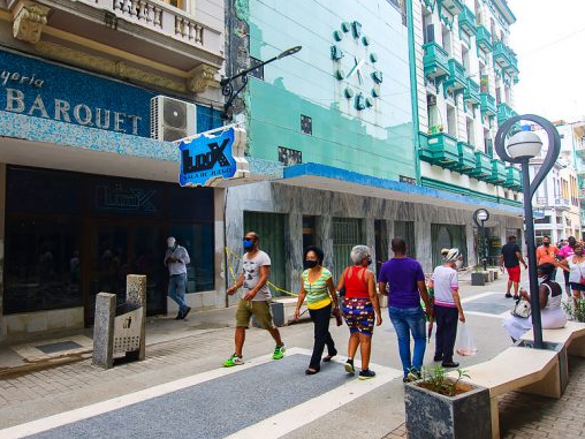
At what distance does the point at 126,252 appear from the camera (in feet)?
29.9

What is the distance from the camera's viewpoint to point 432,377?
11.9 ft

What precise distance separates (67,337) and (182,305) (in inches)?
95.9

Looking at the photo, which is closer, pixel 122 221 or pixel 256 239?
pixel 256 239

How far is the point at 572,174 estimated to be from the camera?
50.9m

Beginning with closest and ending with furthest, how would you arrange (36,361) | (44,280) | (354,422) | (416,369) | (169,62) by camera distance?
(354,422) < (416,369) < (36,361) < (44,280) < (169,62)

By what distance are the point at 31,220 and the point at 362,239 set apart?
1157 cm

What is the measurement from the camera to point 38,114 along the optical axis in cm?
763

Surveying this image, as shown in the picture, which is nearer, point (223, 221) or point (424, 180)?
point (223, 221)

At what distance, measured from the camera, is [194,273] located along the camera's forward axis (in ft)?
34.5

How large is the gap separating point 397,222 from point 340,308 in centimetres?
1351

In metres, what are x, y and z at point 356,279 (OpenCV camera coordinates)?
(0.77, 0.73, 5.19)

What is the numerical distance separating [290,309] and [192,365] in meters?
4.38

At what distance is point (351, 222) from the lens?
16.0 metres

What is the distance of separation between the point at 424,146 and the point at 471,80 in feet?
32.3

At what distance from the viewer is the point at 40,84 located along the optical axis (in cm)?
772

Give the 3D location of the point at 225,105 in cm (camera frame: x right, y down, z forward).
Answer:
(-185, -309, 1126)

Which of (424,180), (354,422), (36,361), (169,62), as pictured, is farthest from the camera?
(424,180)

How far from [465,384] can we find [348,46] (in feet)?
50.4

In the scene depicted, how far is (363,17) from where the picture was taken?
17756mm

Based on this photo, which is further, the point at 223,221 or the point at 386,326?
the point at 223,221

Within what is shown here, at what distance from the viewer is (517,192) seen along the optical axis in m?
34.5

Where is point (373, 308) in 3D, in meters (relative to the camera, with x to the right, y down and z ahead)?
(0.97, 1.08, 5.19)
